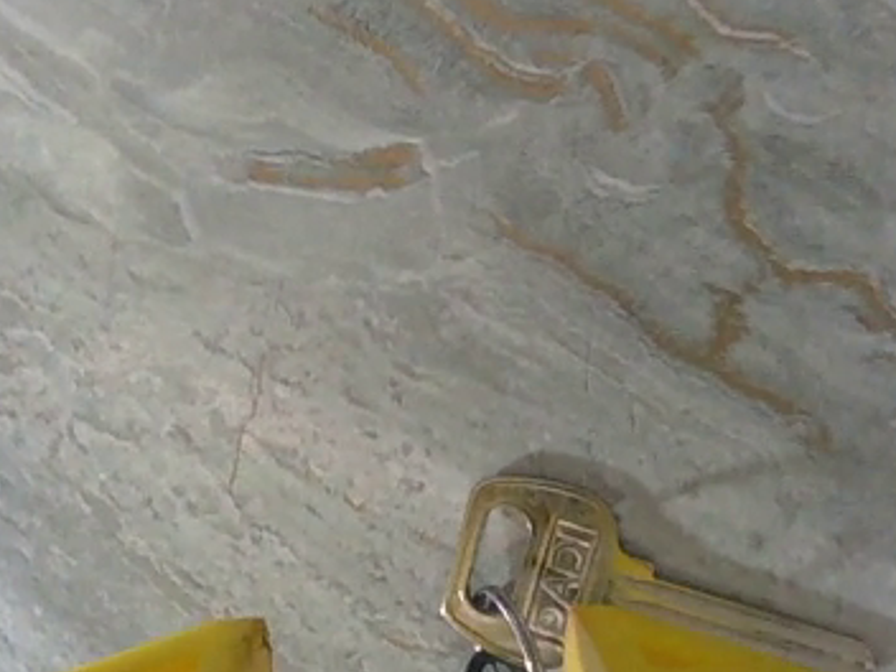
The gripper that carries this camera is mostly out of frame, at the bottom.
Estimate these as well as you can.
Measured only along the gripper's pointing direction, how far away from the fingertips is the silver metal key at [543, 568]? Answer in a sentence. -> Looking down the gripper's axis, the fingertips are behind the silver metal key at [543, 568] by 0.033 meters.
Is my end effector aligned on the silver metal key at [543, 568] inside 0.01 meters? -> no
